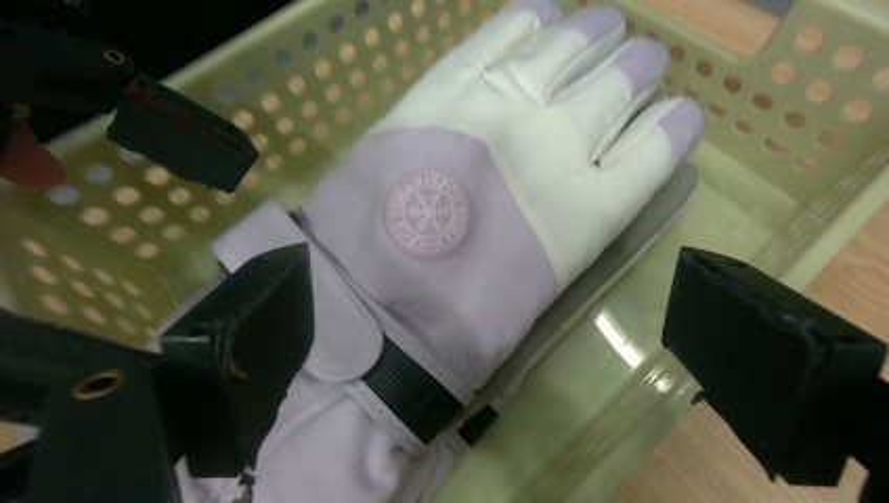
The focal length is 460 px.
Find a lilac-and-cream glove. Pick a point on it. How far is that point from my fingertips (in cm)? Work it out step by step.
Where the fingertips would meet: at (479, 286), depth: about 11.2 cm
Lilac-and-cream glove: at (462, 210), depth: about 15.3 cm
Forward = object depth - fingertip depth = 15.3 - 11.2 = 4.1 cm
Right of the fingertips: about -0.2 cm
Down from the fingertips: about -2.2 cm
Total distance = sqrt(forward^2 + right^2 + down^2) = sqrt(4.1^2 + (-0.2)^2 + (-2.2)^2) = 4.7 cm
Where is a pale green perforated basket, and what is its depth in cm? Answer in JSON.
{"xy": [734, 116], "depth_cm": 21.3}
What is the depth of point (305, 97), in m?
0.23
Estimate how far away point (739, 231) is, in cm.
21.1
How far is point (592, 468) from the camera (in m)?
0.11
